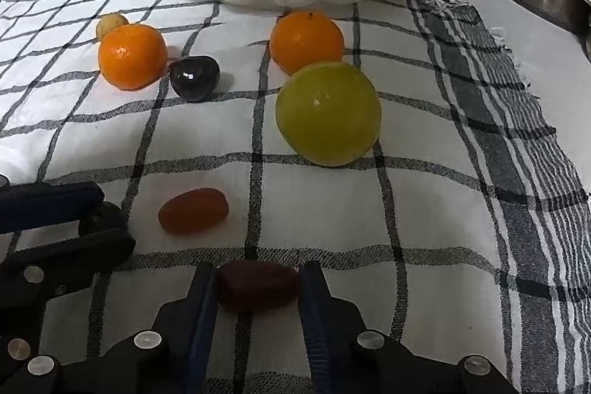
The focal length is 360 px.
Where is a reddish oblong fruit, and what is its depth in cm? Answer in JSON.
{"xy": [193, 210], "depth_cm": 14.7}
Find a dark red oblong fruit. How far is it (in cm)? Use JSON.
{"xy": [258, 285], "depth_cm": 12.0}
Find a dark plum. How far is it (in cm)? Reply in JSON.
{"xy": [195, 77], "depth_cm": 19.6}
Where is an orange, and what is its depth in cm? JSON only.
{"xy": [306, 42], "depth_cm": 20.0}
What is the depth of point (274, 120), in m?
0.195
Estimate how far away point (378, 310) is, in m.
0.126
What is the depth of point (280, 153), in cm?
17.9
